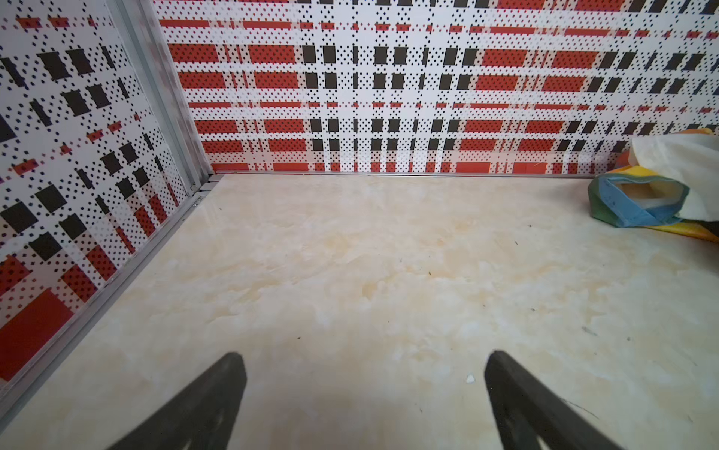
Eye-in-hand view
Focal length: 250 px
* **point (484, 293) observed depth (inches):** 10
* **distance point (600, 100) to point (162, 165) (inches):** 30
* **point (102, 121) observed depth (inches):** 12
